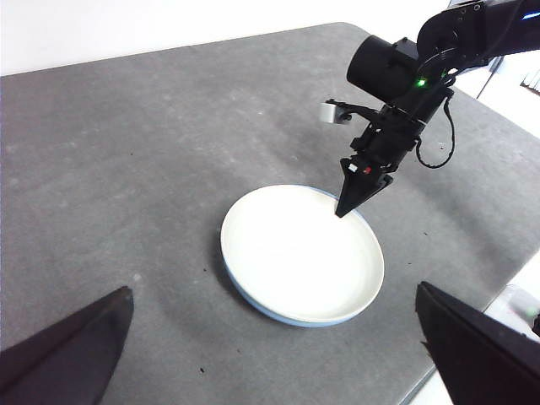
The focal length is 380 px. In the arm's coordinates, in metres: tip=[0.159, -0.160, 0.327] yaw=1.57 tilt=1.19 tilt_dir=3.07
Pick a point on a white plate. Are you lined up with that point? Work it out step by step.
White plate: at (295, 254)
Spot straight below the gripper: below the image
Offset right in the image: about 0.069 m
Offset up in the image: about 0.247 m
Image right, in the arm's axes = (cos(yaw), sin(yaw)) = (cos(1.57), sin(1.57)) = (0.001, 1.000)
Image up, in the arm's axes = (-sin(yaw), cos(yaw)) = (-1.000, 0.001)
Move = offset right * image right + offset up * image up = 0.069 * (0.001, 1.000) + 0.247 * (-1.000, 0.001) = (-0.247, 0.069) m
New position = tip + move = (0.159, -0.160) + (-0.247, 0.069) = (-0.088, -0.091) m
Length of the move = sqrt((-0.247)^2 + 0.069^2) = 0.256 m
Lined up (within 0.02 m)? 0.256 >= 0.02, so no
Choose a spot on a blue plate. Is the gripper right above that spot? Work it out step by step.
Blue plate: at (255, 303)
Spot straight below the gripper: below the image
Offset right in the image: about 0.019 m
Offset up in the image: about 0.169 m
Image right, in the arm's axes = (cos(yaw), sin(yaw)) = (cos(1.57), sin(1.57)) = (0.001, 1.000)
Image up, in the arm's axes = (-sin(yaw), cos(yaw)) = (-1.000, 0.001)
Move = offset right * image right + offset up * image up = 0.019 * (0.001, 1.000) + 0.169 * (-1.000, 0.001) = (-0.169, 0.019) m
New position = tip + move = (0.159, -0.160) + (-0.169, 0.019) = (-0.010, -0.141) m
Length of the move = sqrt((-0.169)^2 + 0.019^2) = 0.170 m
Lined up (within 0.02 m)? 0.170 >= 0.02, so no
